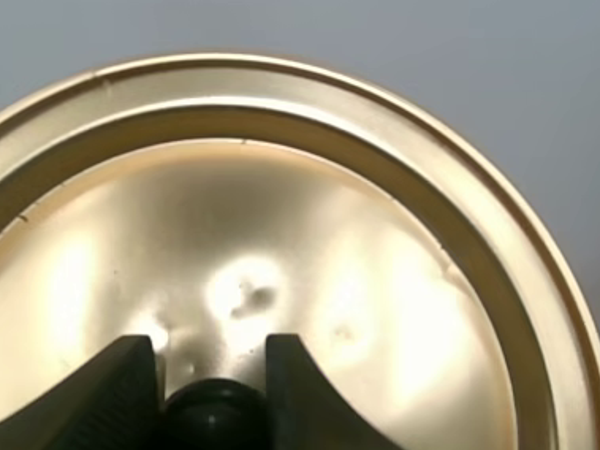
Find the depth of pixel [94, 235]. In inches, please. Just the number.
5.7

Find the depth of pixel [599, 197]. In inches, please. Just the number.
15.8

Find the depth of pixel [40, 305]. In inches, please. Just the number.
5.6

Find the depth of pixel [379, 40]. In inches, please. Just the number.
12.2

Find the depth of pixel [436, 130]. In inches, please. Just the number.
5.5

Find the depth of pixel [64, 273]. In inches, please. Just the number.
5.7

